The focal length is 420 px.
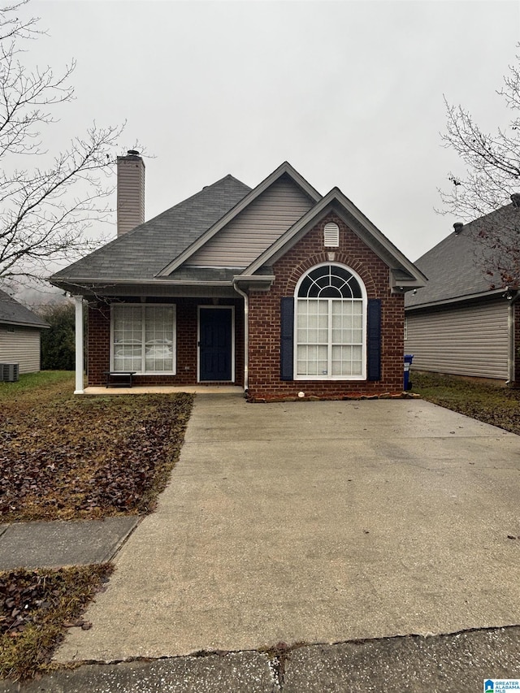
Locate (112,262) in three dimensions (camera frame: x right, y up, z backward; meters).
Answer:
(-4.02, 2.30, -11.44)

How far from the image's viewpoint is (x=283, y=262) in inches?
386

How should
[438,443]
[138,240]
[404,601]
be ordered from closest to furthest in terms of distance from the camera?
[404,601], [438,443], [138,240]

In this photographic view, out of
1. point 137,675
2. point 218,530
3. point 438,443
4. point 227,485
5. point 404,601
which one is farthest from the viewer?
point 438,443

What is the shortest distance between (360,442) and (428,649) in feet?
13.4

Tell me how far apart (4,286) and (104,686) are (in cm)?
892

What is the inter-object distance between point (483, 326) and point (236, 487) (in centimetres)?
1234

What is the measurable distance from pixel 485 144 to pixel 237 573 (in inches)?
455

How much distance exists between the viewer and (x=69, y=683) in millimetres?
1810

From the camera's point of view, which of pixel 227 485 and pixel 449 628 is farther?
pixel 227 485

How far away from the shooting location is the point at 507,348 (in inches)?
502

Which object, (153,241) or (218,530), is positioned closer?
(218,530)

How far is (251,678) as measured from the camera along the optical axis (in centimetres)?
183

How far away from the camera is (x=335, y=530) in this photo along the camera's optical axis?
10.7ft

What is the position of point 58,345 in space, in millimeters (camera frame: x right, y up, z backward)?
(-10642, 43, -22141)

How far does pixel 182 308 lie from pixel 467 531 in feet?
33.3

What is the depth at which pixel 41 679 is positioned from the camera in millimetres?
1831

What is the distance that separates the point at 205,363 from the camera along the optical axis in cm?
1243

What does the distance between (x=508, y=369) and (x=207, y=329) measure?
9.14m

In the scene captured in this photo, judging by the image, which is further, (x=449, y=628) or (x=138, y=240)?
(x=138, y=240)

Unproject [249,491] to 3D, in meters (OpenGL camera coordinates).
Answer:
(-0.11, -1.43, -4.16)

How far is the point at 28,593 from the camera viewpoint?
2.43 m

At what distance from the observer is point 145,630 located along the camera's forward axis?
2.13m
